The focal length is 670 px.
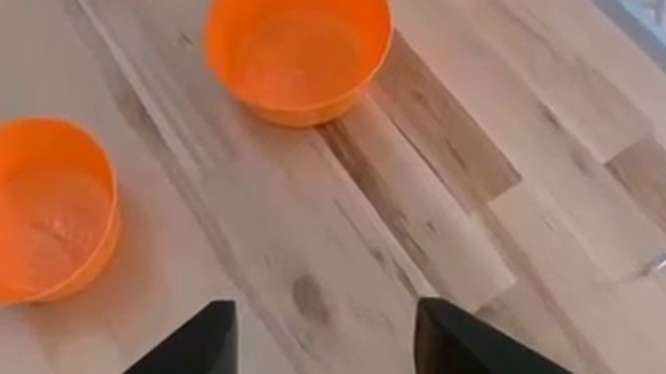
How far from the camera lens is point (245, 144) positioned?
0.45m

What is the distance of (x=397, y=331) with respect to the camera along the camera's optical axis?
39.9 cm

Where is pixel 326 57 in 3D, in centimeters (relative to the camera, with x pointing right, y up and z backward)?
(-0.6, 8.9, -47.2)

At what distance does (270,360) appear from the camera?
0.39 meters

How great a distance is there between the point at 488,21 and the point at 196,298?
275 millimetres

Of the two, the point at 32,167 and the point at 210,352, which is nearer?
the point at 210,352

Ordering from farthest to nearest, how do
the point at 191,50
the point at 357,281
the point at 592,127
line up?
the point at 191,50 → the point at 592,127 → the point at 357,281

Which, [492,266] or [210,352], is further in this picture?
[492,266]

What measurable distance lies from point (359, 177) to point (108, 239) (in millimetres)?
163

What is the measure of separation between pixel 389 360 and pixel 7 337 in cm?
23.8

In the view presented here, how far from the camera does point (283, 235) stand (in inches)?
16.73

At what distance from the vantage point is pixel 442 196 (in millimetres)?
432

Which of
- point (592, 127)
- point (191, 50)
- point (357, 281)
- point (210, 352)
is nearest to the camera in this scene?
point (210, 352)

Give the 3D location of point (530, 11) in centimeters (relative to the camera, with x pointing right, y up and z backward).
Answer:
(13.5, 12.1, -48.5)

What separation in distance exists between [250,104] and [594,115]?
0.22 metres

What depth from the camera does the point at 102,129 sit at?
18.16 inches

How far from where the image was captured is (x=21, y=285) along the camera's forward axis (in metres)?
0.41

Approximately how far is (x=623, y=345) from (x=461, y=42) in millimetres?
220

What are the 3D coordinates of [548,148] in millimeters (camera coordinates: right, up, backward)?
(135, 24, -442)

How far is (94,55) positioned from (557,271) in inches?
13.81

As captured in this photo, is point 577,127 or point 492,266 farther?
point 577,127

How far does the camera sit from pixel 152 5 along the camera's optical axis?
50.2 centimetres

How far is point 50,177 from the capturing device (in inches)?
17.39
